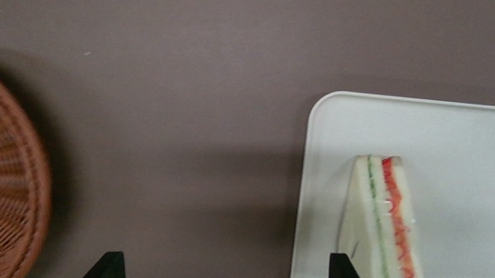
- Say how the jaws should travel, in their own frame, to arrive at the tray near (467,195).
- 25.1 cm to the right, then 4.0 cm down, then 21.8 cm forward.
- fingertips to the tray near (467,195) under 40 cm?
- Yep.
